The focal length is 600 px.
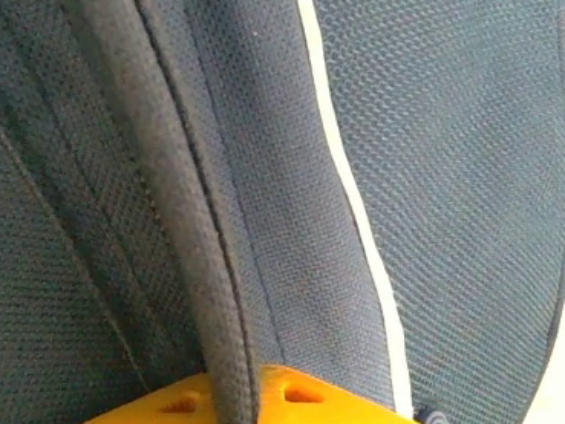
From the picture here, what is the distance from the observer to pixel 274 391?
0.272 ft

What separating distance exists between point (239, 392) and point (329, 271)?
0.124 feet

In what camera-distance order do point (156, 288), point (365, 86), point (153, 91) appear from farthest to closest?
point (365, 86) → point (156, 288) → point (153, 91)

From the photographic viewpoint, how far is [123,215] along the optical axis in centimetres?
7.9

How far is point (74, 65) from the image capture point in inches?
2.70

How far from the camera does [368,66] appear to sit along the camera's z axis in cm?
10.5

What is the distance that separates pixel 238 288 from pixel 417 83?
2.46 inches

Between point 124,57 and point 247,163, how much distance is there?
0.036 m

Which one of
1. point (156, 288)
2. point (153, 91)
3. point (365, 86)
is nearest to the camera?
point (153, 91)

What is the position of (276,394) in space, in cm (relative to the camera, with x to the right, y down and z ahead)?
(-0.1, 2.5, 8.2)

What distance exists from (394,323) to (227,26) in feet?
0.235

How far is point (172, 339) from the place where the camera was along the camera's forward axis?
0.089m

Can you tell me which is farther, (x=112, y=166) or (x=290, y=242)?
(x=290, y=242)

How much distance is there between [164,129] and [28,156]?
2.3 cm

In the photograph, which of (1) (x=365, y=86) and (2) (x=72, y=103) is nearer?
(2) (x=72, y=103)

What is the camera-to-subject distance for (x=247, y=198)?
9.4cm

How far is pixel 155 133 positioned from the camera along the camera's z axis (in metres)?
0.062

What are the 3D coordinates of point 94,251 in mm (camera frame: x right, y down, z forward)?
(-26, 5, 81)

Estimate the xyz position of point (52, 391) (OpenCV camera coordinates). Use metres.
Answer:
(-0.033, 0.026, 0.084)

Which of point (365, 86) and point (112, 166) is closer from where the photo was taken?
point (112, 166)

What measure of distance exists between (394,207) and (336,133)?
0.023m

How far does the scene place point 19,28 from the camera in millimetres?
66

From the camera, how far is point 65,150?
0.242 ft
